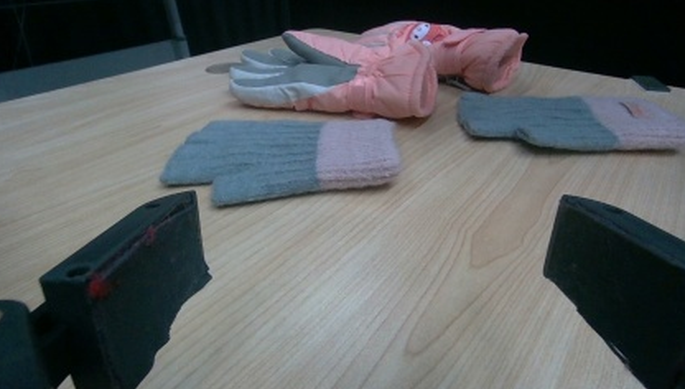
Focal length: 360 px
Who is nearer to the camera, the spot at (x=600, y=149) or the spot at (x=127, y=249)?

the spot at (x=127, y=249)

At what distance from the camera does the spot at (x=479, y=91) appear? Measure in millimetres.

372 mm

distance camera the spot at (x=96, y=98)
Measure in millimetres.

379 mm

closest to cam between the spot at (x=659, y=284) and the spot at (x=236, y=70)?

the spot at (x=659, y=284)

